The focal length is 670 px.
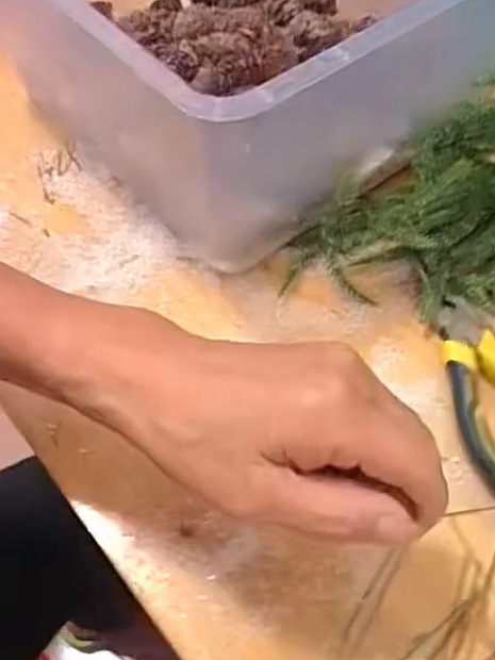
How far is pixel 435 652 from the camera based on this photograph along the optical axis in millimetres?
294

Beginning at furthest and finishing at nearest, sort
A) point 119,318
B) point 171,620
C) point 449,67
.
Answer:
point 449,67
point 171,620
point 119,318

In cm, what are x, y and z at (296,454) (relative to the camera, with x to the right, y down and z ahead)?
(1.6, 4.2, 22.3)

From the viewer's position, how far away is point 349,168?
1.353ft

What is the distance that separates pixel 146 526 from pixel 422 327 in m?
0.19

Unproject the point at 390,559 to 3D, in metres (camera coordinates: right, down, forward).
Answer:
(0.068, 0.110, 0.315)

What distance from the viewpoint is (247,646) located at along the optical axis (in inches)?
11.55

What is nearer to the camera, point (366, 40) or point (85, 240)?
point (366, 40)

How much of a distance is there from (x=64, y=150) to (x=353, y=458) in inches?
13.45

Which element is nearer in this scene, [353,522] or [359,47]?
[353,522]

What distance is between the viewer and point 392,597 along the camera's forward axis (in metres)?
0.31

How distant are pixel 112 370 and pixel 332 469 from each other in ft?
0.29

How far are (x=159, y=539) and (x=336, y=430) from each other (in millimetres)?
147

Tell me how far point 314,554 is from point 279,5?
0.39 metres

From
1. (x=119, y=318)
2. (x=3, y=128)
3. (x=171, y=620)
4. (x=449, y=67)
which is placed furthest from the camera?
(x=3, y=128)

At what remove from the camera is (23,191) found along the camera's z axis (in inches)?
18.04

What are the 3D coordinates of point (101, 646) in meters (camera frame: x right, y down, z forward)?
(-0.209, 0.455, 0.935)

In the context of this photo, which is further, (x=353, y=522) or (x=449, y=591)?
(x=449, y=591)

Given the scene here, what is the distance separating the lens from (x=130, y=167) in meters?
0.45

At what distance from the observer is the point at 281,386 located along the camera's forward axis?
22.8 cm

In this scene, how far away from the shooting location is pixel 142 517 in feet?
1.09

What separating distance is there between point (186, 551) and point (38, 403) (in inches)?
4.46

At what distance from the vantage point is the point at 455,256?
39.9 cm
